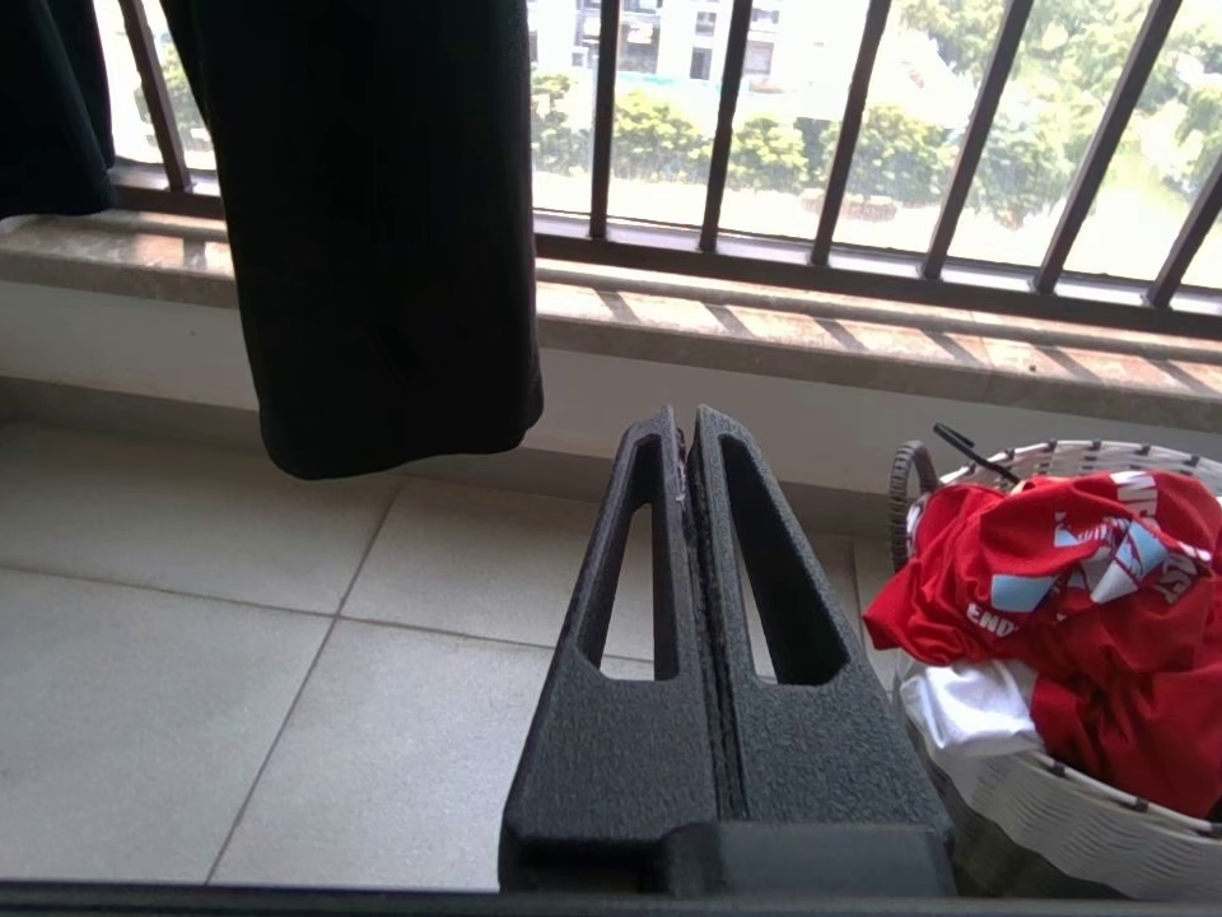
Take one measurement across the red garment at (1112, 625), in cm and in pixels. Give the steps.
Physical size ≈ 18.8 cm
Endpoints: (1046, 748), (1192, 480)
Size in pixels = √((1192 − 1046)² + (748 − 480)²) = 305 px
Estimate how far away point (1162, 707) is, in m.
0.450
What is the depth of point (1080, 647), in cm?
46.9
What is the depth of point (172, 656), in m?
0.875
